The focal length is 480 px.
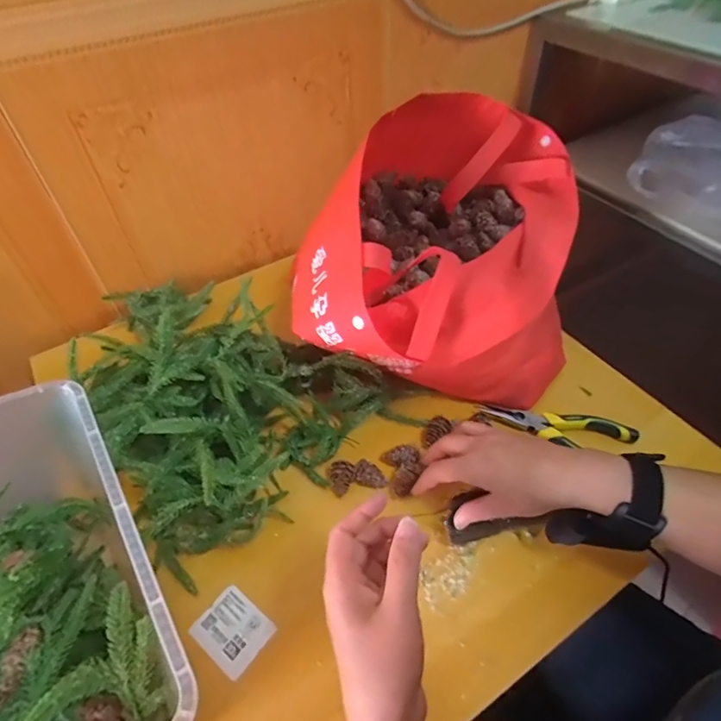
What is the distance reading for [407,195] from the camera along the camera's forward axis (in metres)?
0.619

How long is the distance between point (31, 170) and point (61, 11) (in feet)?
0.515

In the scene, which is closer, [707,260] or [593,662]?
[593,662]

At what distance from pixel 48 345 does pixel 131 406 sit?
287 mm

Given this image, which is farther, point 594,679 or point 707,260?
point 707,260

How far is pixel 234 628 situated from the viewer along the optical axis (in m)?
0.404

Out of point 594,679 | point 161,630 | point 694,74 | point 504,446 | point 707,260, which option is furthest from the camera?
point 707,260

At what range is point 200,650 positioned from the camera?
0.392 m

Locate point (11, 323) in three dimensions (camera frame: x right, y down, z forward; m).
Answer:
(-0.444, -0.047, 0.613)

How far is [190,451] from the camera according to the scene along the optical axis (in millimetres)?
456

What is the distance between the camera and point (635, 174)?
2.122 ft

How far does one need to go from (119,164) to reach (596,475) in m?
0.585

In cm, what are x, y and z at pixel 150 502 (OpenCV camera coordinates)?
(-19.2, 12.9, 44.0)

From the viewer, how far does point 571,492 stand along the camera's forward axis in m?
0.363

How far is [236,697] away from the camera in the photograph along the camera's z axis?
14.56 inches

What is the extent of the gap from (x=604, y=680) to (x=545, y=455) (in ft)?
0.766

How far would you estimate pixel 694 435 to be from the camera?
505mm

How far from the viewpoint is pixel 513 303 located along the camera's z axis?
44.9 centimetres

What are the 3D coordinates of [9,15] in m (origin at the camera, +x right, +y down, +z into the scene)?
(-0.317, -0.312, 0.436)

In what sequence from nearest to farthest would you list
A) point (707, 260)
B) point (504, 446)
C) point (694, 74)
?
point (504, 446) < point (694, 74) < point (707, 260)

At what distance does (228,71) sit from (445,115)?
248 millimetres

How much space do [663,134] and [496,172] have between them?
27.9 centimetres

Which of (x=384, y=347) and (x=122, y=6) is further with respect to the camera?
(x=122, y=6)
